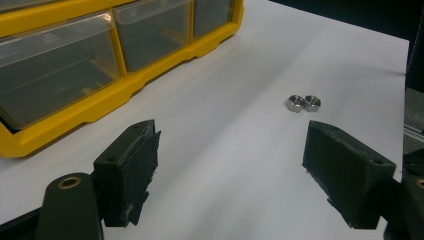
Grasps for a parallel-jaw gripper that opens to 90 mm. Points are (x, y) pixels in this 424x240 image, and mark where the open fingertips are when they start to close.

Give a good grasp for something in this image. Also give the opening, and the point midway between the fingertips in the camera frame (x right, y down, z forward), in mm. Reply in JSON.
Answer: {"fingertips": [[277, 105], [327, 104]], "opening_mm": 74, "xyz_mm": [124, -21, 296]}

